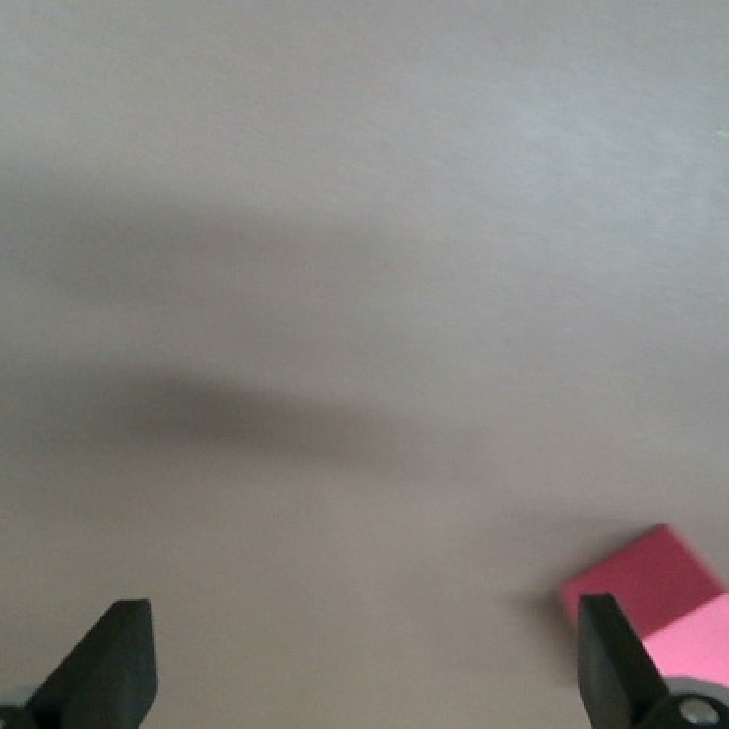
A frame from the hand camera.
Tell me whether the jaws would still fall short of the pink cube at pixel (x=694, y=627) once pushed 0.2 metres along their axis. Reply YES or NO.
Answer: NO
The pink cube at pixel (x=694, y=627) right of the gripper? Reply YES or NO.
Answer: YES
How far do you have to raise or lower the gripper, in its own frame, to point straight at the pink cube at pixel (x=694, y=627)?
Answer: 0.068 metres down
